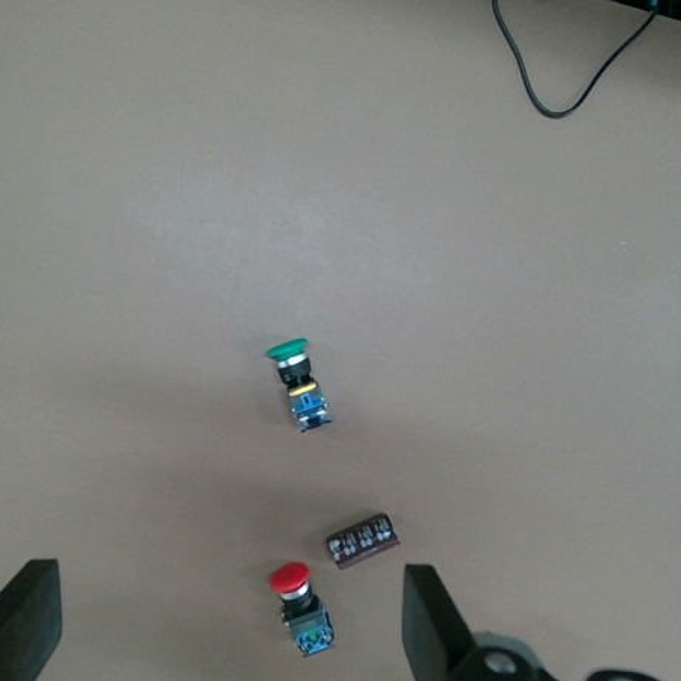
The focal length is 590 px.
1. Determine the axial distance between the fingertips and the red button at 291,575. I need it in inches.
14 in or so.
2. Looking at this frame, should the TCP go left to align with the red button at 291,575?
No
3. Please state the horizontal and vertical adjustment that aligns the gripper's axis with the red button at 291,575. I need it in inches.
It's 1 in to the right and 7 in down in the gripper's frame.
